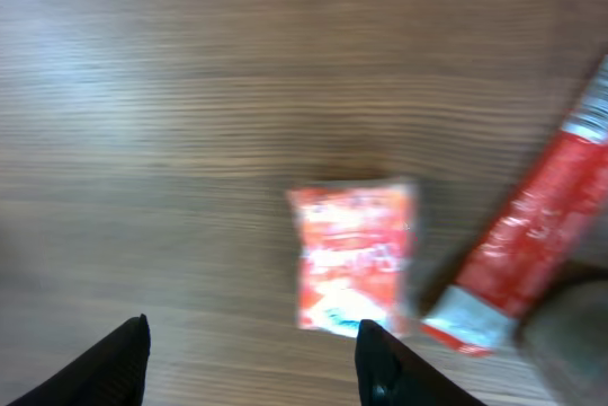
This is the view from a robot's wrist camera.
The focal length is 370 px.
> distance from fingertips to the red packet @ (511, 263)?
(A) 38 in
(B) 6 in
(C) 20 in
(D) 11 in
B
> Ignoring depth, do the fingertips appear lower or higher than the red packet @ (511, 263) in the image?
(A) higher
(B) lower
B
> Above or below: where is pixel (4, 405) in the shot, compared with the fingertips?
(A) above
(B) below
B
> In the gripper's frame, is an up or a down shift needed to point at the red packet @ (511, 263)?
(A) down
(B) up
A
